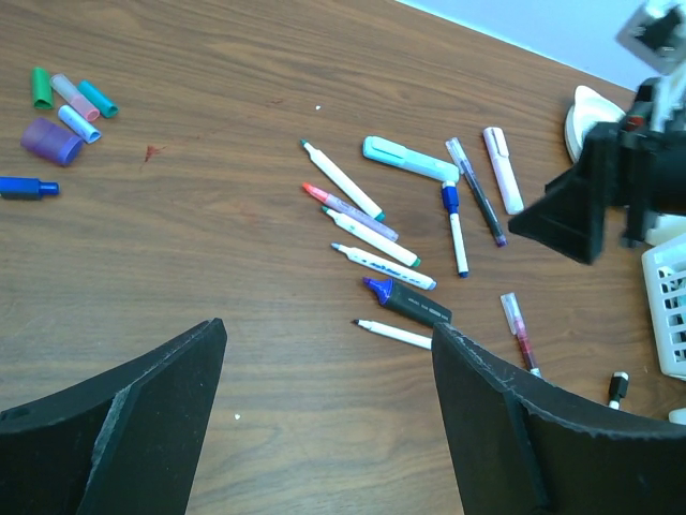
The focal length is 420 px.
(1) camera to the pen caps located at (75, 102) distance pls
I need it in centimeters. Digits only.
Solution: 32.6
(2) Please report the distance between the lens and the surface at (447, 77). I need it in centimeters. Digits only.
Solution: 54.7
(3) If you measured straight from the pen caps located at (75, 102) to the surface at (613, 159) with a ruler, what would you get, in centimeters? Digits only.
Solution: 39.0
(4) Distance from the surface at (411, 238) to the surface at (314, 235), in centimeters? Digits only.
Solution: 10.7
